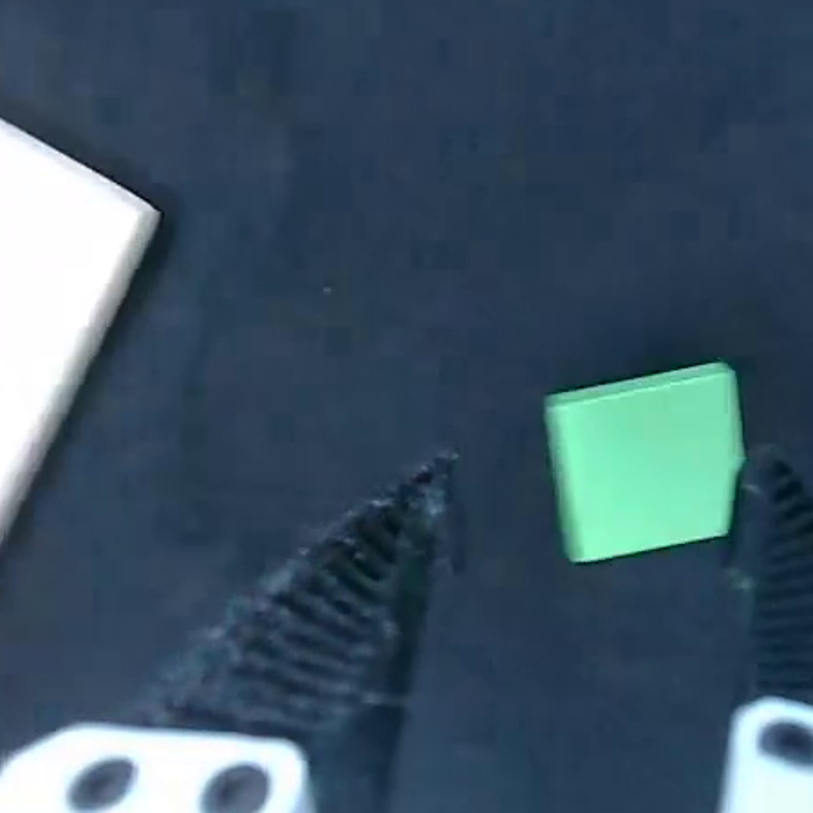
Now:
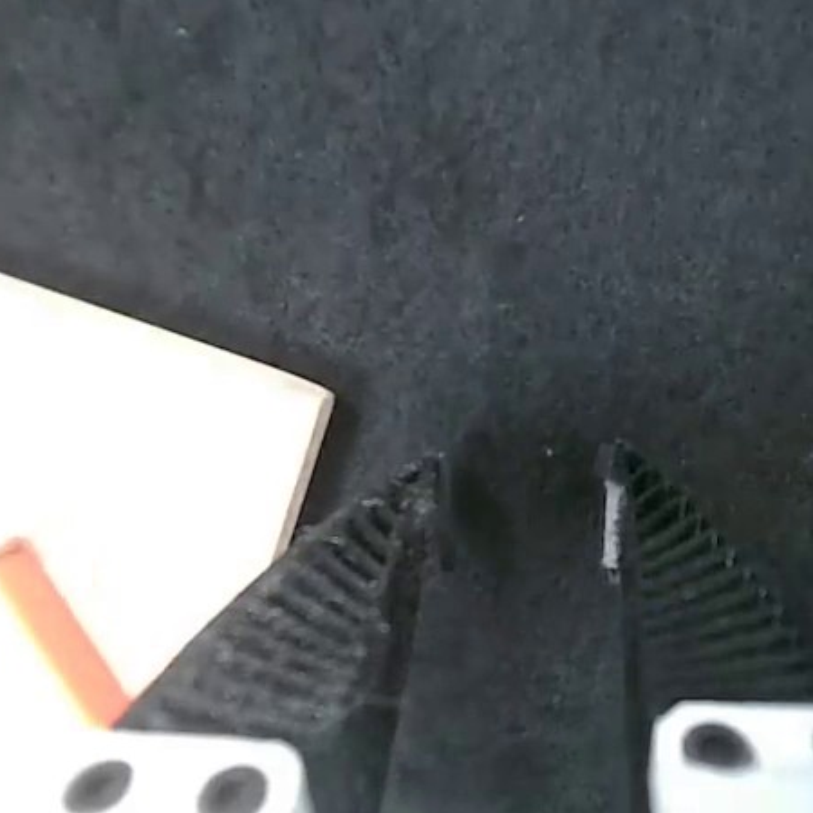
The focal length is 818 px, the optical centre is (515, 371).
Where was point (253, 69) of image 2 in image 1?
out of view
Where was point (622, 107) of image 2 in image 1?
[415, 24]
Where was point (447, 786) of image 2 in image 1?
[197, 537]
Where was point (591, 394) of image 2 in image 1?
[359, 248]
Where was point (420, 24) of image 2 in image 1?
out of view
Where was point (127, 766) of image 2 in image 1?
on the gripper
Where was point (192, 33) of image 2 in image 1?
out of view
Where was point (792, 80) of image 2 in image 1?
[547, 34]
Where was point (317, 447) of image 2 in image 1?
[126, 246]
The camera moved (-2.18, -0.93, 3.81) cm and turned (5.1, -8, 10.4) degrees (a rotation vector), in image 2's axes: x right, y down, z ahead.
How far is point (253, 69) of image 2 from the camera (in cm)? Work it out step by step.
In image 1: out of view, so can't triangulate
Depth by eye ≈ 11.6 cm
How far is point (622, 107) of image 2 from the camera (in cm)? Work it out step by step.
In image 1: (415, 24)
Lens distortion: small
Without the rotation = (415, 24) rotated by (-5.1, 8, -10.4) degrees = (479, 123)
Disparity in x = 479 − 622 = -143 px
Pixels from centre = 479 − 515 = -36 px
Depth = (focal length × move right − pixels from centre × move ahead) / disparity = (818 × (-2.18) − (-36) × 3.81) / (-143) = (-1783.24 − (-137.16)) / (-143) = -1646.08 / (-143) = 11.5 cm
